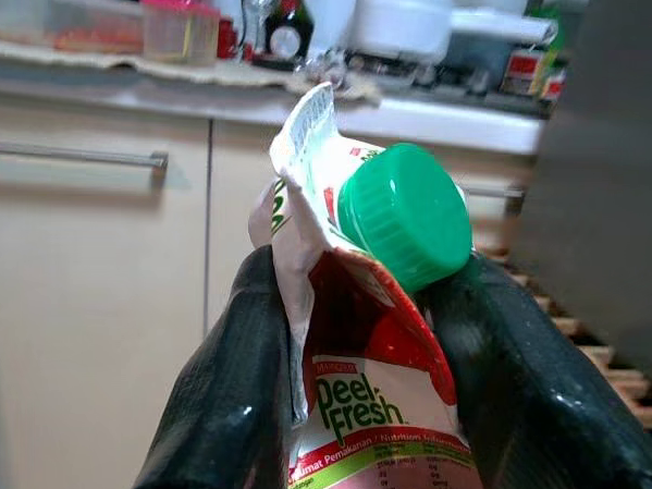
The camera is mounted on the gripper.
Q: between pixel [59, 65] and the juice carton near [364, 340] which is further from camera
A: Pixel [59, 65].
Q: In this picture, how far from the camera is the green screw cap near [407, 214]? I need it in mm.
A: 70 millimetres.
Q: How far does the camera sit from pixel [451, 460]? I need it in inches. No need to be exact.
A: 3 inches.
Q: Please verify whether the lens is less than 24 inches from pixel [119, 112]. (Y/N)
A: Y.
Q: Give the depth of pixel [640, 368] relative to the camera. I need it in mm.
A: 375 millimetres.
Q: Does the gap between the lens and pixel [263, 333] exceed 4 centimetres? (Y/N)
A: Y.
